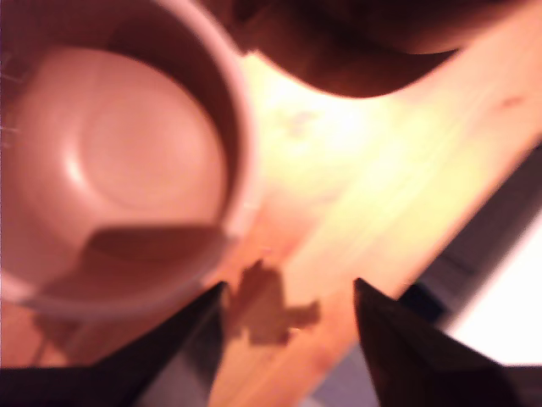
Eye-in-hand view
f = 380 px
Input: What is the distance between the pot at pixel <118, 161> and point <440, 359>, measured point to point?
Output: 0.259 meters
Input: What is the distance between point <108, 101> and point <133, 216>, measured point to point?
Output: 0.085 meters
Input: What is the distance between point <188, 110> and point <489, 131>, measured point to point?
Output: 0.236 meters
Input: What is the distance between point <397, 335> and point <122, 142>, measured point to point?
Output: 0.248 meters
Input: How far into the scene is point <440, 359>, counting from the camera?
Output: 0.080 meters
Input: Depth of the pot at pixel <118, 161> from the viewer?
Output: 0.283 meters
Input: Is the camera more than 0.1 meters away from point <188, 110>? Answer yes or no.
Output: Yes
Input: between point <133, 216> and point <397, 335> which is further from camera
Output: Point <133, 216>
